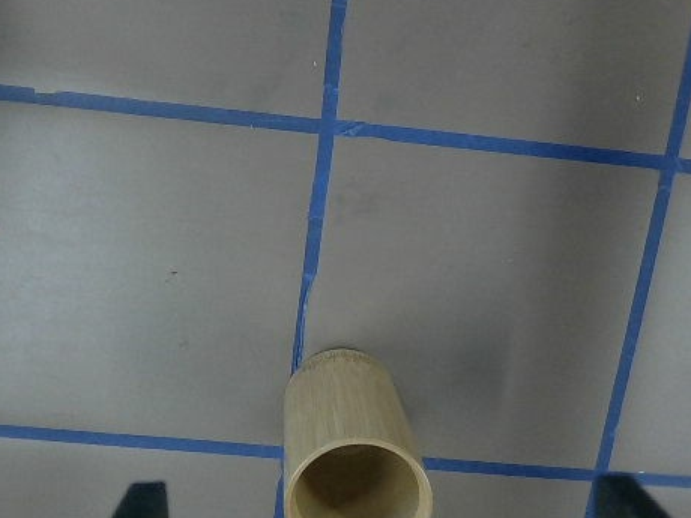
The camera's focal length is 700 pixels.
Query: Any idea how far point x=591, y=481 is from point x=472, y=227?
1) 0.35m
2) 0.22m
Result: 2)
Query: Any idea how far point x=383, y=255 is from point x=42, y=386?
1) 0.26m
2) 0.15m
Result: 1)
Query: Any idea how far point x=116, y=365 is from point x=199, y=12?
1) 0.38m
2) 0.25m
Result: 2)
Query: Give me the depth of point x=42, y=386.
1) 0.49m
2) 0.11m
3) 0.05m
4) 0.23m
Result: 1)
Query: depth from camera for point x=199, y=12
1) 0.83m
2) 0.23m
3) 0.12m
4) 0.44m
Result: 4)
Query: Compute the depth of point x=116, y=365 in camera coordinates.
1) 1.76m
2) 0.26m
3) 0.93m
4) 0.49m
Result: 4)
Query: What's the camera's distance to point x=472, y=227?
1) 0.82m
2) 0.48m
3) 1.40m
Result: 2)
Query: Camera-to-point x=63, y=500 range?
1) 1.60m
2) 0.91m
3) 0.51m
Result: 3)
